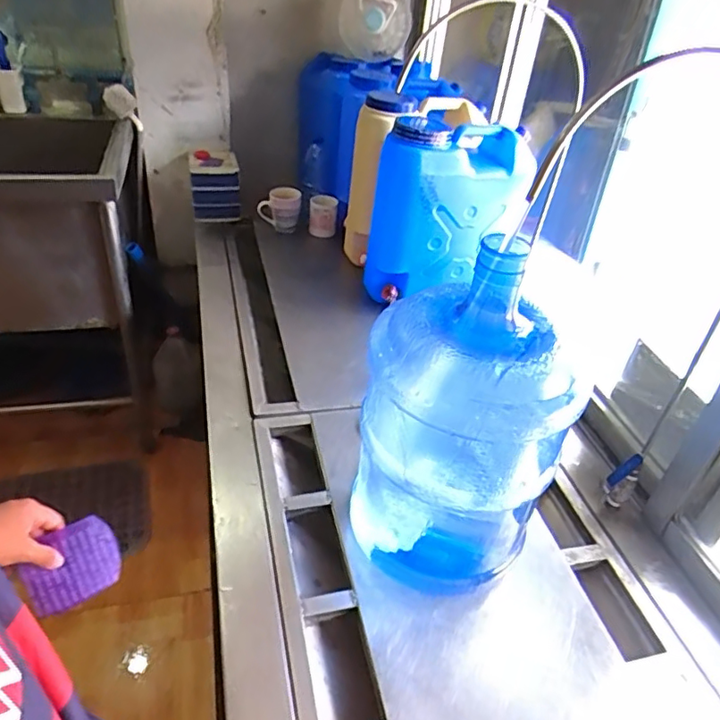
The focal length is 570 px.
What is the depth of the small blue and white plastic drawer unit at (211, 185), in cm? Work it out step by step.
Endpoints: (214, 150), (214, 222)
True span ≈ 21.0 cm
Apparent span = 222 − 150 = 72 px
Depth = focal length × true span ÷ apparent span = 570 × 21.0 ÷ 72 = 166.2 cm
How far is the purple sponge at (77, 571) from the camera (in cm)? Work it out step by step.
Endpoints: (24, 588), (118, 544)
True span ≈ 12.0 cm
Apparent span = √((118 − 24)² + (588 − 544)²) = 104 px
Depth = focal length × true span ÷ apparent span = 570 × 12.0 ÷ 104 = 65.8 cm
